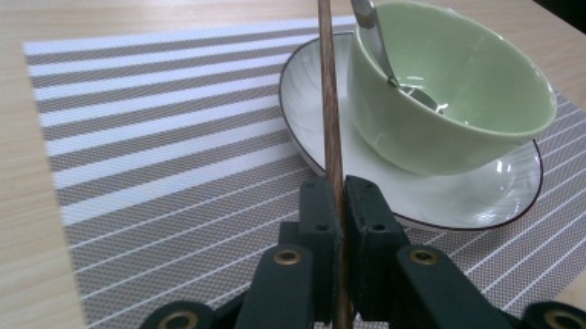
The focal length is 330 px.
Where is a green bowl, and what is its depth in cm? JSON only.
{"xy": [453, 58], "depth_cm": 23.7}
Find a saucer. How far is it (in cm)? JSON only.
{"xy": [475, 201], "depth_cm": 21.2}
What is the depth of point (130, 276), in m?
0.15
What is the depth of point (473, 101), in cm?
23.6
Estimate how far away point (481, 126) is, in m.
0.23
